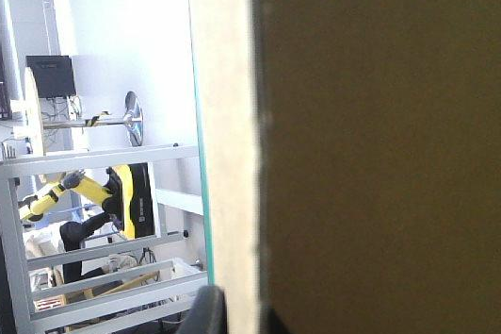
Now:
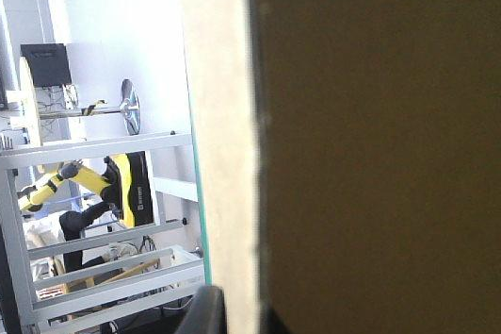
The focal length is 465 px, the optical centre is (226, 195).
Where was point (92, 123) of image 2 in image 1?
[95, 134]
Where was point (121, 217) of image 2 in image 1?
[122, 228]
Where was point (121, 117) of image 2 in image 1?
[124, 128]
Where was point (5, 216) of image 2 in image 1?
[5, 225]
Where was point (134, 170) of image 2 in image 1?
[136, 181]
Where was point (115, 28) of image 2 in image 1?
[120, 41]
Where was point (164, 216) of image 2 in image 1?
[165, 228]
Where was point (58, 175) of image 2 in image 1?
[60, 185]
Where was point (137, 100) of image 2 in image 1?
[141, 112]
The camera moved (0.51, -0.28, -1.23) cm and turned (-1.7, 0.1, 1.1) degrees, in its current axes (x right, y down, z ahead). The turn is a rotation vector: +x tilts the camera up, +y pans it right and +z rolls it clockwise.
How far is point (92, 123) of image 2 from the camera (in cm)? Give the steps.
In image 1: (95, 134)
Lens distortion: small
With the camera's turn undone = (95, 134) rotated by (1.7, -0.1, -1.1) degrees = (92, 122)
Parallax in y = 122 − 123 = -1 px, too small to triangulate
Estimated depth ≈ 402.0 cm
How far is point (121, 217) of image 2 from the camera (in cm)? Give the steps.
In image 1: (122, 228)
Lens distortion: small
With the camera's turn undone = (122, 228) rotated by (1.7, -0.1, -1.1) degrees = (122, 216)
Parallax in x = 122 − 121 = 1 px, too small to triangulate
Estimated depth ≈ 334.6 cm
